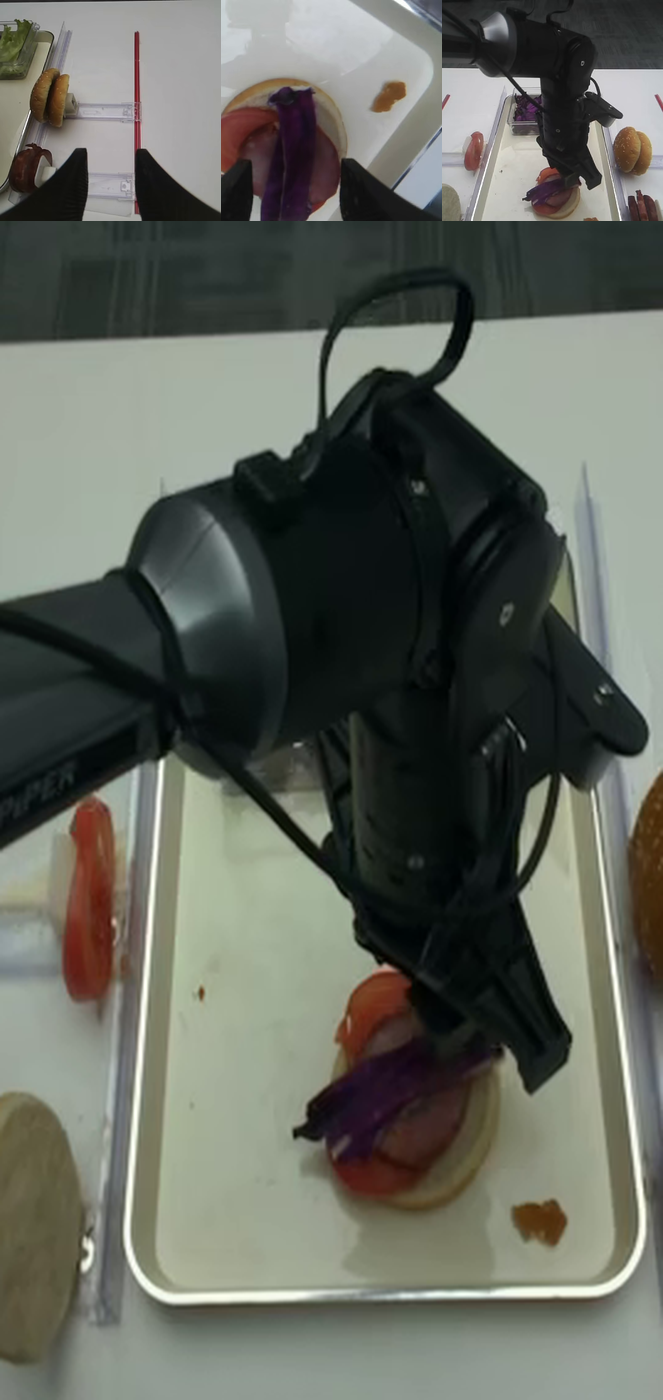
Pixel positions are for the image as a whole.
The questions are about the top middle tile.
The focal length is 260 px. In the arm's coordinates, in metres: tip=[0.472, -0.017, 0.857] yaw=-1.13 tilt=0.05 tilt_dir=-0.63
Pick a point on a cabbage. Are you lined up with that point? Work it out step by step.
Cabbage: at (292, 161)
Where the gripper would land: (294, 156)
Gap right in the picture ≈ -0.001 m
Gap up in the picture ≈ -0.003 m
Picture right, in the arm's axes = (cos(yaw), sin(yaw)) = (cos(-1.13), sin(-1.13)) = (0.427, -0.904)
Picture up, in the arm's axes = (-sin(yaw), cos(yaw)) = (0.904, 0.427)
Move = gap right · picture right + gap up · picture up = -0.001 · (0.427, -0.904) + (-0.003) · (0.904, 0.427) = (-0.003, 0.000) m
New position = tip + move = (0.472, -0.017) + (-0.003, 0.000) = (0.469, -0.017) m
Length of the move = √((-0.003)² + 0.000²) = 0.003 m
Lined up (within 0.02 m)? 0.003 < 0.02, so yes
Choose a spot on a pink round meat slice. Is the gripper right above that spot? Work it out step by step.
Pink round meat slice: at (324, 168)
Where the gripper would land: (294, 156)
Gap right in the picture ≈ 0.019 m
Gap up in the picture ≈ -0.016 m
Picture right, in the arm's axes = (cos(yaw), sin(yaw)) = (cos(-1.13), sin(-1.13)) = (0.427, -0.904)
Picture up, in the arm's axes = (-sin(yaw), cos(yaw)) = (0.904, 0.427)
Move = gap right · picture right + gap up · picture up = 0.019 · (0.427, -0.904) + (-0.016) · (0.904, 0.427) = (-0.006, -0.024) m
New position = tip + move = (0.472, -0.017) + (-0.006, -0.024) = (0.466, -0.041) m
Length of the move = √((-0.006)² + (-0.024)²) = 0.025 m
Lined up (within 0.02 m)? 0.025 ≥ 0.02, so no
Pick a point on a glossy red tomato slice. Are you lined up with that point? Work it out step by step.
Glossy red tomato slice: at (227, 143)
Where the gripper would land: (294, 156)
Gap right in the picture ≈ -0.040 m
Gap up in the picture ≈ -0.002 m
Picture right, in the arm's axes = (cos(yaw), sin(yaw)) = (cos(-1.13), sin(-1.13)) = (0.427, -0.904)
Picture up, in the arm's axes = (-sin(yaw), cos(yaw)) = (0.904, 0.427)
Move = gap right · picture right + gap up · picture up = -0.040 · (0.427, -0.904) + (-0.002) · (0.904, 0.427) = (-0.019, 0.035) m
New position = tip + move = (0.472, -0.017) + (-0.019, 0.035) = (0.453, 0.018) m
Length of the move = √((-0.019)² + 0.035²) = 0.040 m
Lined up (within 0.02 m)? 0.040 ≥ 0.02, so no
